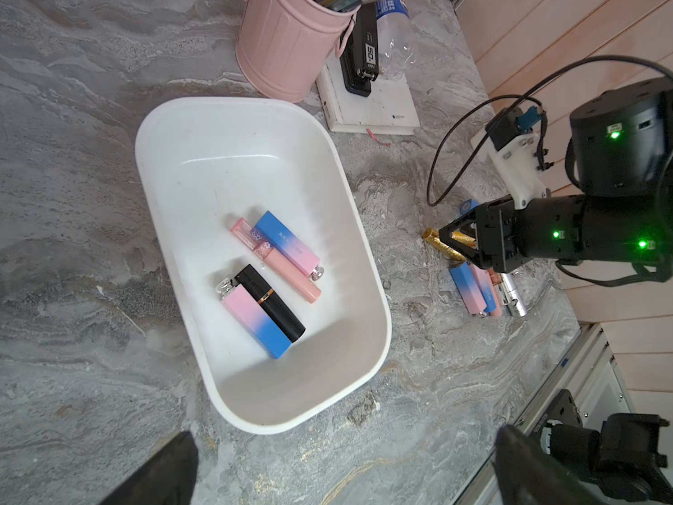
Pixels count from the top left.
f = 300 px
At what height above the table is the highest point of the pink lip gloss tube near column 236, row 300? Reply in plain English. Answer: It reaches 2.5 cm.
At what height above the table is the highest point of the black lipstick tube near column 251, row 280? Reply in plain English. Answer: Its top is 2.2 cm up.
